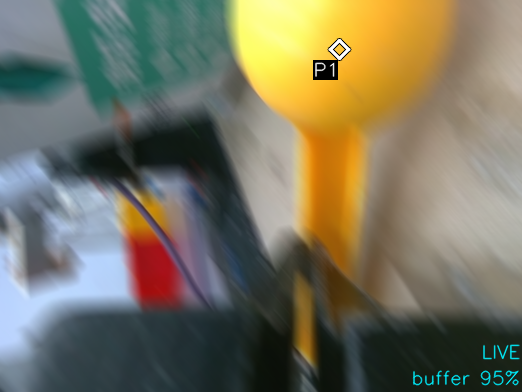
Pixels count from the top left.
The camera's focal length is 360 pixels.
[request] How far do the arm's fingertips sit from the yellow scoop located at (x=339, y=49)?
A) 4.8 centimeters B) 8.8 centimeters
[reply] B)
